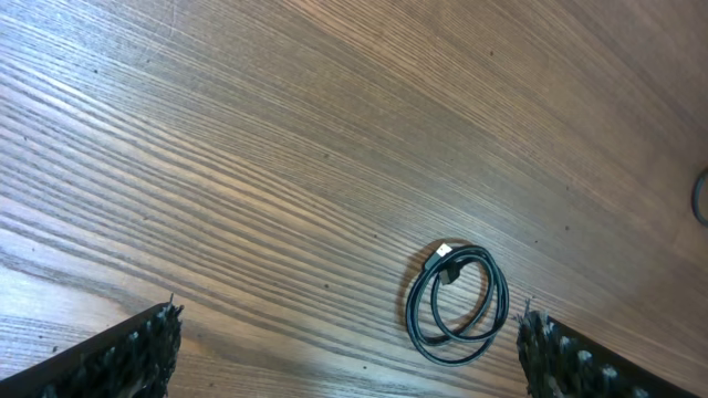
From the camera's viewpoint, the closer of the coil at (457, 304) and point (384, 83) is point (384, 83).
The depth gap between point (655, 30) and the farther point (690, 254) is 0.07 m.
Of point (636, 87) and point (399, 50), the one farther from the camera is point (636, 87).
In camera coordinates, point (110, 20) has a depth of 0.23 m.
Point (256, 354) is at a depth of 0.29 m.
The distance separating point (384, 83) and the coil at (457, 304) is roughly 0.22 m.
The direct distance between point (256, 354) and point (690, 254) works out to 0.58 m.
